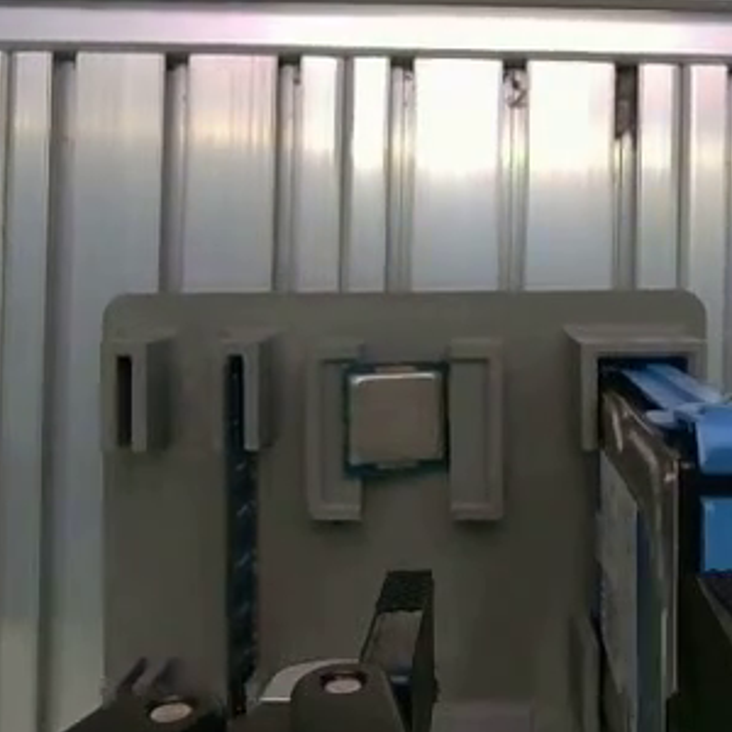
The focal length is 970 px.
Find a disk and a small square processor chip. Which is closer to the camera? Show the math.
Disk: pixel (645, 533), depth ≈ 21.5 cm
Small square processor chip: pixel (391, 418), depth ≈ 32.3 cm
Compare the depths: 21.5 < 32.3
Closer: disk
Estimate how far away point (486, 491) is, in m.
0.32
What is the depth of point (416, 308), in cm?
33.3
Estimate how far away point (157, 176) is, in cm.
34.2
